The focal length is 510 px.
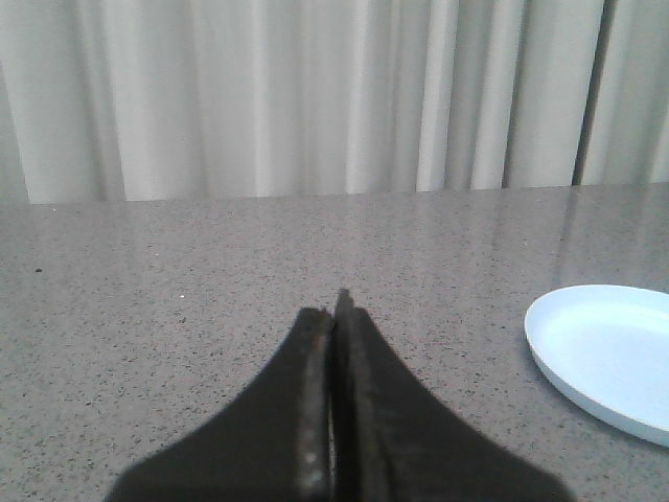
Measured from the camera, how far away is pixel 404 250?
1.894 feet

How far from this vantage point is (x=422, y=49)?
711 mm

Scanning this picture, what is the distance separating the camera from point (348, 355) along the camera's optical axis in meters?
0.097

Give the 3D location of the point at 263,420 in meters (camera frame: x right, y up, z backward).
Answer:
(-0.010, -0.027, -0.072)

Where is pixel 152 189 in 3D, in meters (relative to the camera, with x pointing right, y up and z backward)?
(-0.258, 0.054, -0.725)

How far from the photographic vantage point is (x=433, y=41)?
697 millimetres

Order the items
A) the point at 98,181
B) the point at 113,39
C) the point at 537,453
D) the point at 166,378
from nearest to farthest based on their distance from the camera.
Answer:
the point at 537,453 < the point at 166,378 < the point at 113,39 < the point at 98,181

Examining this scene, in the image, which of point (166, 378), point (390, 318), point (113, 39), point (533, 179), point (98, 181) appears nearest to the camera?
point (166, 378)

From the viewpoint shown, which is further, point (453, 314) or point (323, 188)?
point (323, 188)

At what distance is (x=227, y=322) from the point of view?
441 millimetres

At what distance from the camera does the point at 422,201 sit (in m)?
0.737

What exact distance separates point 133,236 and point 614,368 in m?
0.511

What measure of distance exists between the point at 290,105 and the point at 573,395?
0.517 metres

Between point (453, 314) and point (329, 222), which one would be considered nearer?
point (453, 314)

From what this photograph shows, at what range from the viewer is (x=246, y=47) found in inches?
26.63

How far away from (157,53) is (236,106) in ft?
0.386

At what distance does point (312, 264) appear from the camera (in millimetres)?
546

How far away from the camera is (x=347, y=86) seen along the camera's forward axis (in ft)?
2.334

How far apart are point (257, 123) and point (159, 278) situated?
0.932 feet

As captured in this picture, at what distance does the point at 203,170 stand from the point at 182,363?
1.343 feet

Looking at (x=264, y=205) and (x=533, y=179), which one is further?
(x=533, y=179)

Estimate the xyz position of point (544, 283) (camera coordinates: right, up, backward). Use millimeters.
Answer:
(204, -55, -505)

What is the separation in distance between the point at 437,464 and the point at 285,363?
36 mm
